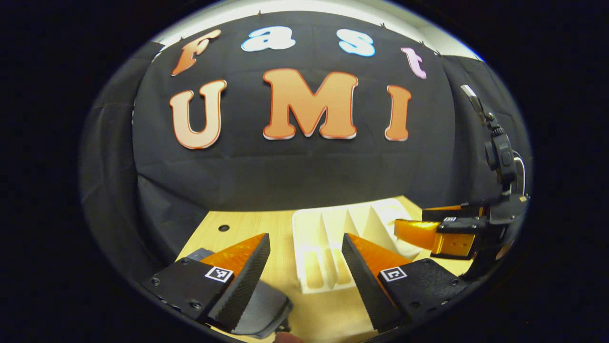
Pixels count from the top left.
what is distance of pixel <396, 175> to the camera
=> It's 70.1 cm away.
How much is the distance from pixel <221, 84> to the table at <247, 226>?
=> Roughly 69.7 cm in a straight line.
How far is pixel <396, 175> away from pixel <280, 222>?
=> Roughly 64.0 cm.
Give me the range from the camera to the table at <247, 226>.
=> Close to 60.7 cm.
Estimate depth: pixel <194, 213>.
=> It's 66.9 cm away.
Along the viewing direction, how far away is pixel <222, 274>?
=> Roughly 6.1 cm from the viewpoint.
